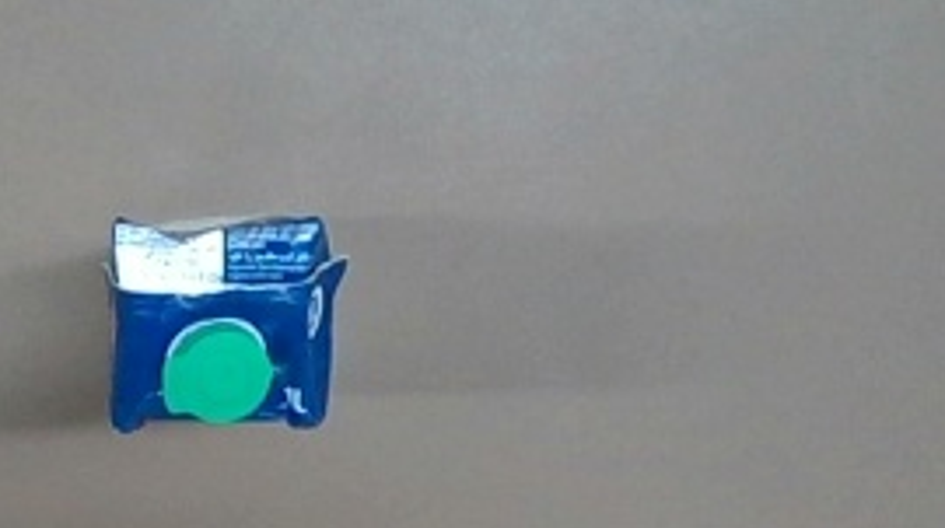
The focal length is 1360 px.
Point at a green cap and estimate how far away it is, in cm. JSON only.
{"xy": [215, 361], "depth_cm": 42.1}
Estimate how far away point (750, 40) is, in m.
0.605
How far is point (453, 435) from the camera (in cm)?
63.8
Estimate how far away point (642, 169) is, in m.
0.616
